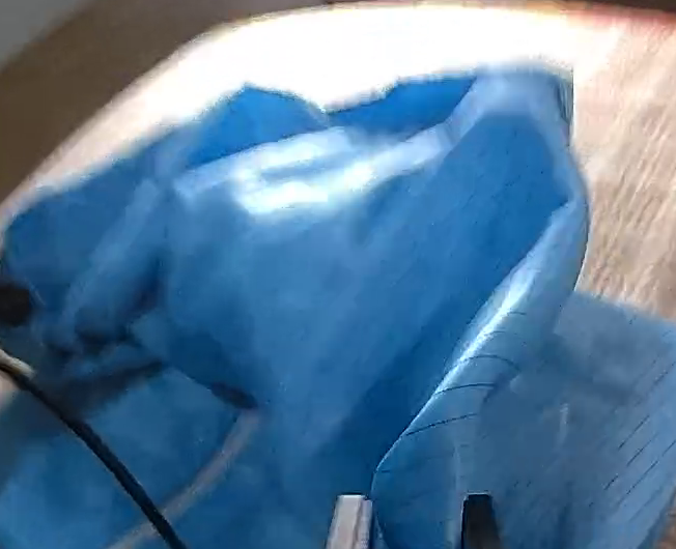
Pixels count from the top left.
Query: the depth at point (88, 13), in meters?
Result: Roughly 2.505 meters.
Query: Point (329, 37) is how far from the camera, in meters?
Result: Maybe 0.544 meters.
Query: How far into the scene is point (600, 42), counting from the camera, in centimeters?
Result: About 40.5 centimeters from the camera.
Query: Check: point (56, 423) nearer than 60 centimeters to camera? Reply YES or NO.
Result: YES.
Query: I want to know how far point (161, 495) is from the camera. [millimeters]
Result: 227 millimeters, roughly.
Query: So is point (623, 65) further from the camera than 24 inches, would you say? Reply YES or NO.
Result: NO.
